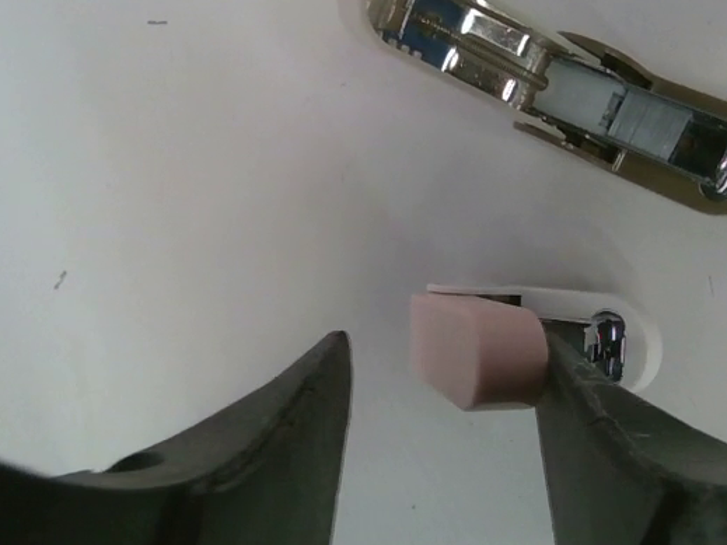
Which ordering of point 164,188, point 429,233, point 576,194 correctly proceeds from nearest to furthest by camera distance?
point 576,194, point 429,233, point 164,188

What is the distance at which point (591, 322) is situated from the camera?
0.158 meters

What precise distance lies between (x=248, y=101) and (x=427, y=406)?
137 millimetres

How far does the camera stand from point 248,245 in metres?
0.246

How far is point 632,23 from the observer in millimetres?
157

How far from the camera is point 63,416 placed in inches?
12.71

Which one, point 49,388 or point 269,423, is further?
point 49,388

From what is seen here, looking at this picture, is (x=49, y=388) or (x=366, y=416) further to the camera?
(x=49, y=388)

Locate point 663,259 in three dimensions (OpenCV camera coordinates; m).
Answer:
(0.081, -0.003, 0.153)

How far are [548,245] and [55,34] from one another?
0.278m

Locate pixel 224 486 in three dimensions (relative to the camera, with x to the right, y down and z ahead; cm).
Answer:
(-1.4, 2.2, 6.5)

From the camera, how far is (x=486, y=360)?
0.404 feet

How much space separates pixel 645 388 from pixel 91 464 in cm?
26.3

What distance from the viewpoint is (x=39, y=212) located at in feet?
1.095

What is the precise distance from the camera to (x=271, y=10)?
237 millimetres

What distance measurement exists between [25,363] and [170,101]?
16.8cm

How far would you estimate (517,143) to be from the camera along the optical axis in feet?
0.584

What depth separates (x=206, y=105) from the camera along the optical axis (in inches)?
10.19

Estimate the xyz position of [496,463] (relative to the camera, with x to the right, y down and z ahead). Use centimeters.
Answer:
(4.2, 5.9, 18.3)

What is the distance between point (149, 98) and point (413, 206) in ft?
0.480

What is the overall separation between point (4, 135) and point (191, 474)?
34.3 cm

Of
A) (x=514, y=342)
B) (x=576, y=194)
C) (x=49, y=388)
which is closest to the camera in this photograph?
(x=514, y=342)

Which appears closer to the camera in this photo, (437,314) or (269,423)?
(269,423)
